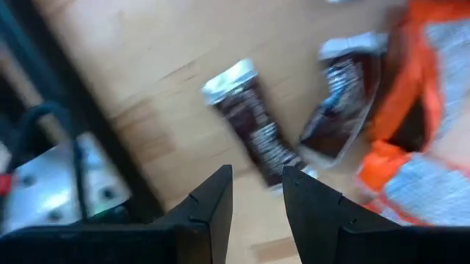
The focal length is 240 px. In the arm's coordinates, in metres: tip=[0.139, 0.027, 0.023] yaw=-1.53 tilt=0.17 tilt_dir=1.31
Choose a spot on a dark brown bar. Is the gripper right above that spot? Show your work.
Dark brown bar: at (253, 136)
Where the gripper would land: (262, 154)
Gap right in the picture ~ -0.005 m
Gap up in the picture ~ 0.010 m
Picture right, in the arm's axes = (cos(yaw), sin(yaw)) = (cos(-1.53), sin(-1.53)) = (0.041, -0.999)
Picture up, in the arm's axes = (-sin(yaw), cos(yaw)) = (0.999, 0.041)
Move = gap right * picture right + gap up * picture up = -0.005 * (0.041, -0.999) + 0.010 * (0.999, 0.041) = (0.010, 0.005) m
New position = tip + move = (0.139, 0.027) + (0.010, 0.005) = (0.149, 0.032) m
Distance to move = sqrt(0.010**2 + 0.005**2) = 0.011 m
Lined up (within 0.02 m)? 0.011 < 0.02, so yes
